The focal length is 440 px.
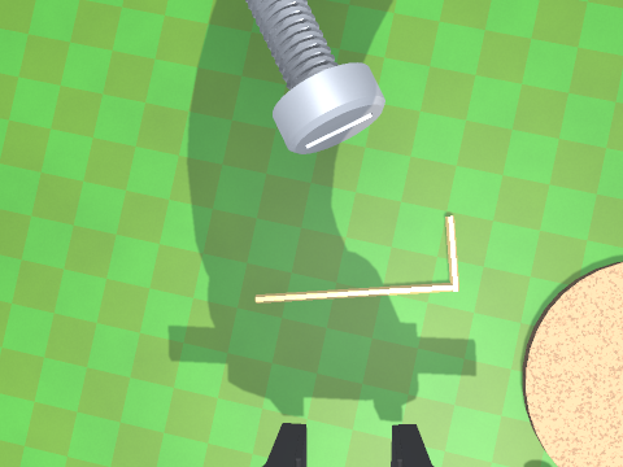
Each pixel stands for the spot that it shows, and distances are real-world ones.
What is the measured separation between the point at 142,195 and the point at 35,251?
0.049 meters

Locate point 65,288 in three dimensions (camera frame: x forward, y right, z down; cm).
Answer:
(18.8, -9.8, 2.2)

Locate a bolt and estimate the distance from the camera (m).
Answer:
(319, 92), 0.137 m

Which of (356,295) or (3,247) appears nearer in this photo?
(356,295)

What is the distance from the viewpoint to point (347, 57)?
174 mm

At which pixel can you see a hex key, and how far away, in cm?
[380,289], 16.7 cm

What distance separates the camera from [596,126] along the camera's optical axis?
0.160 m

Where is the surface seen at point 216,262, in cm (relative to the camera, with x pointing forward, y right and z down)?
(18.0, -3.7, 1.2)

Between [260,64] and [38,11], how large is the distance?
0.095m

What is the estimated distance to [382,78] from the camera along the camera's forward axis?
17.2cm

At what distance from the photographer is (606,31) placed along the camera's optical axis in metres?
0.161

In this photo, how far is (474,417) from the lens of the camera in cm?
16.4

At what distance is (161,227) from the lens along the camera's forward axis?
183 mm

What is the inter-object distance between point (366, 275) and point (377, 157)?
0.153ft

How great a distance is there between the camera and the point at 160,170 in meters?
0.184

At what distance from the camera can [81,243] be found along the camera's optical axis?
0.187m

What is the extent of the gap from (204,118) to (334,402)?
0.406 ft
